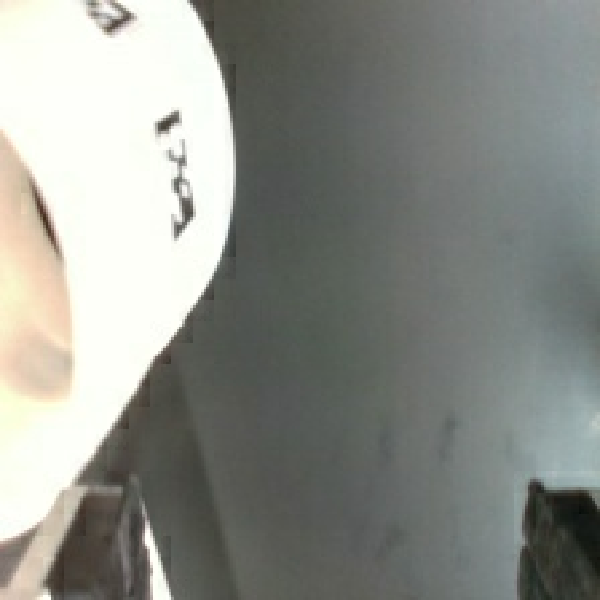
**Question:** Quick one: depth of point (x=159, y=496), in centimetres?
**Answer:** 20.5 cm.

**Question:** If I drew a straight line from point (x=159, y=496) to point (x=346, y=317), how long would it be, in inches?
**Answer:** 4.1 in.

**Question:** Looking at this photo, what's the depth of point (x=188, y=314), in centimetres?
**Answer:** 18.9 cm.

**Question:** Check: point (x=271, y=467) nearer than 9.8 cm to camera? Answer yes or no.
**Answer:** No.

